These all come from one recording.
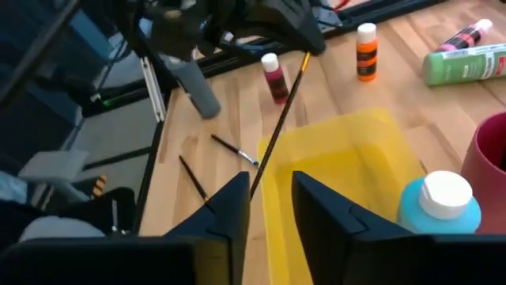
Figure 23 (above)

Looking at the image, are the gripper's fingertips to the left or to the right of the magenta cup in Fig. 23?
left
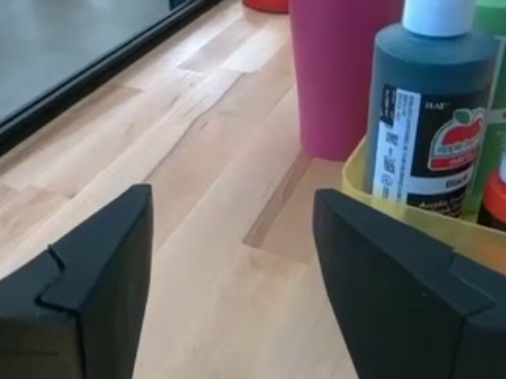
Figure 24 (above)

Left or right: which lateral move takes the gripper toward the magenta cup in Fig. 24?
right
